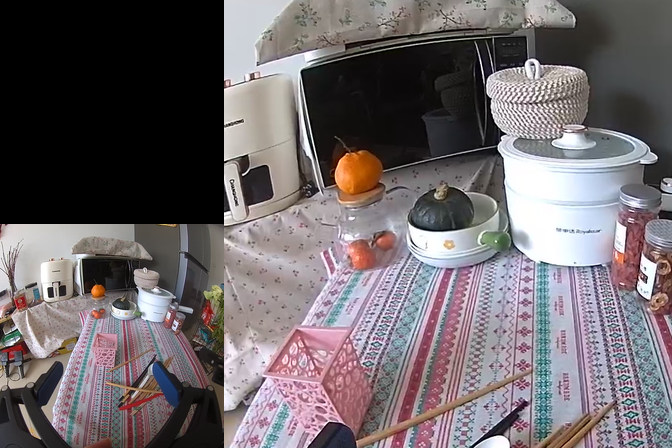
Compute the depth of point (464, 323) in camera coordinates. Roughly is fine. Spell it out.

Fifty centimetres.

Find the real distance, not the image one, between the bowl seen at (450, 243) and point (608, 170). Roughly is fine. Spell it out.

Twenty-five centimetres.

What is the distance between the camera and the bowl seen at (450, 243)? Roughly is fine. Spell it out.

Fifty-eight centimetres.

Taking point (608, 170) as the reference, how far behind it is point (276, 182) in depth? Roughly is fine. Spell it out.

Twenty-seven centimetres.

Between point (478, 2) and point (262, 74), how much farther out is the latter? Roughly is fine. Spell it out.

Sixteen centimetres.

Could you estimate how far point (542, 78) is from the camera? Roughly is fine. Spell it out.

Sixty centimetres.

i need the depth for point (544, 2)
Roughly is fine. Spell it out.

Sixty-six centimetres.

